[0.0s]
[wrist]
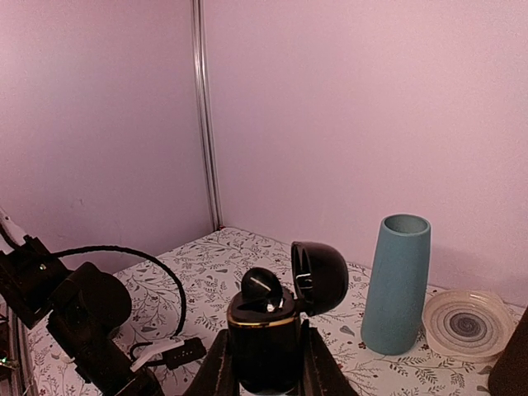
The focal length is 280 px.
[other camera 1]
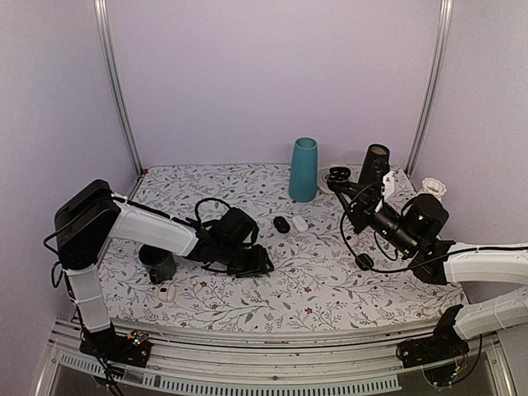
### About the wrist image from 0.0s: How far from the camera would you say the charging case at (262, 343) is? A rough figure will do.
The depth is 7 centimetres.

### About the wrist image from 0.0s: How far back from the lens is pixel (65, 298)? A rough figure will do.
About 21 centimetres.

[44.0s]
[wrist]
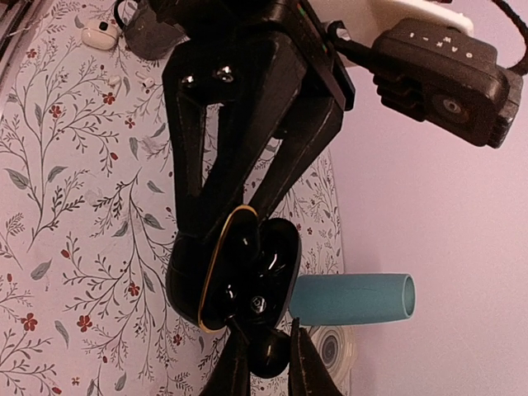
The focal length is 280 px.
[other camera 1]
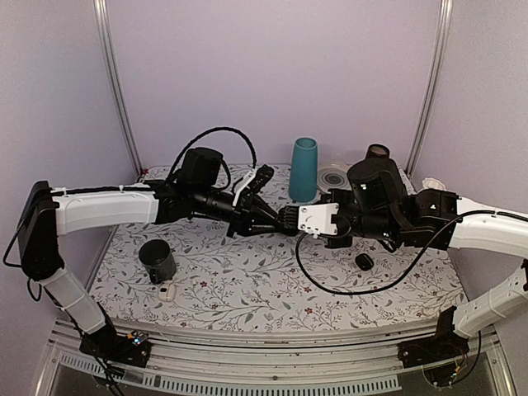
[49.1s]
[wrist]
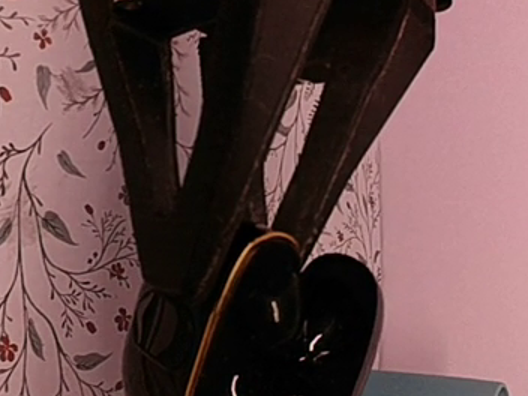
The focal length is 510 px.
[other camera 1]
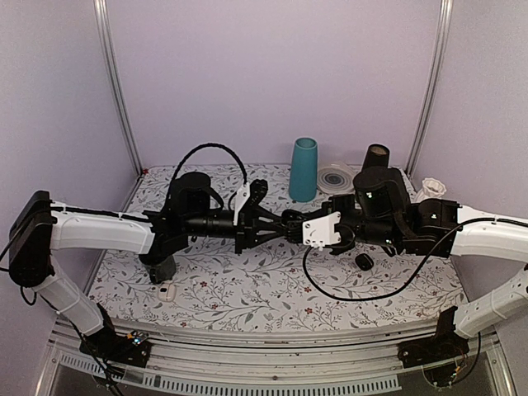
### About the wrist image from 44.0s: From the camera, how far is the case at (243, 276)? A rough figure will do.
The depth is 11 centimetres.

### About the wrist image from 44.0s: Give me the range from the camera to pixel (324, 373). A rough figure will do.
Close to 6 centimetres.

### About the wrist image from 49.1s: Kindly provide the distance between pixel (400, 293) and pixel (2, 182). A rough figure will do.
approx 54 centimetres

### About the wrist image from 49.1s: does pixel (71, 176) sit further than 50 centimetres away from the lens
no

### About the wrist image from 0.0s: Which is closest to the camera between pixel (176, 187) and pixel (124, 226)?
Pixel (124, 226) is nearer.

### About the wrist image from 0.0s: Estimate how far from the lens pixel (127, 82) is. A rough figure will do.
Its depth is about 70 centimetres.

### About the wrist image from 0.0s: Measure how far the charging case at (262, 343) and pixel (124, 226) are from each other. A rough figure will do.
I'd say 81 centimetres.

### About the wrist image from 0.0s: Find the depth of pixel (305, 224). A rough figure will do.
It's roughly 74 centimetres from the lens.

